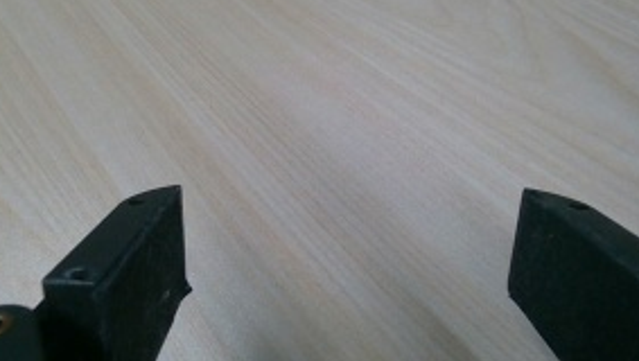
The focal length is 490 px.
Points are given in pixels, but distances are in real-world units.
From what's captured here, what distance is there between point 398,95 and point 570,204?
83 mm

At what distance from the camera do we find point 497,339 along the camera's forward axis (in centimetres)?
12.0

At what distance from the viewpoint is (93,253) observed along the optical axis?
67mm

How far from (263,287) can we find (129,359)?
0.063m

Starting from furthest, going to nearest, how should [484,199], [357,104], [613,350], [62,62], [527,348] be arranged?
[62,62] → [357,104] → [484,199] → [527,348] → [613,350]

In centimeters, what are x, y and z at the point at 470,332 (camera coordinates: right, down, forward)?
(3.7, 3.7, 12.1)

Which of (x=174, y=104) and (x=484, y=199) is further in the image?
(x=174, y=104)

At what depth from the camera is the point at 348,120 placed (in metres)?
0.158

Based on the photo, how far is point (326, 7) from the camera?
18.7 centimetres

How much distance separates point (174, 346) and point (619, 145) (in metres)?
0.137

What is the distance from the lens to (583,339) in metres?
0.078

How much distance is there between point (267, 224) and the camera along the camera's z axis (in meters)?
0.141

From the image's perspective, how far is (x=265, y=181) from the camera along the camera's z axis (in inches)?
5.85

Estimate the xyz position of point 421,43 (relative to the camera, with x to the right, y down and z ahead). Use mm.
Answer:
(36, -48, 174)

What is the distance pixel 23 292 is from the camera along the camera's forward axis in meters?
0.134

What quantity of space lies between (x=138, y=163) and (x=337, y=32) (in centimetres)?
8.4

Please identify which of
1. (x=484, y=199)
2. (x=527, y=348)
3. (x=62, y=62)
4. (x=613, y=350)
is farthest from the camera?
(x=62, y=62)

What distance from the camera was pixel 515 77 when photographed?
163 millimetres

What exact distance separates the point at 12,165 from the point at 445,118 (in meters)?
0.142

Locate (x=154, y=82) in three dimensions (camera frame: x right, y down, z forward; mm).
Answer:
(-59, -35, 173)

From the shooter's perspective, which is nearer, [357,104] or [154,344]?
[154,344]

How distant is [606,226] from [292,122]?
3.95 inches

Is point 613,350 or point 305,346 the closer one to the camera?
point 613,350
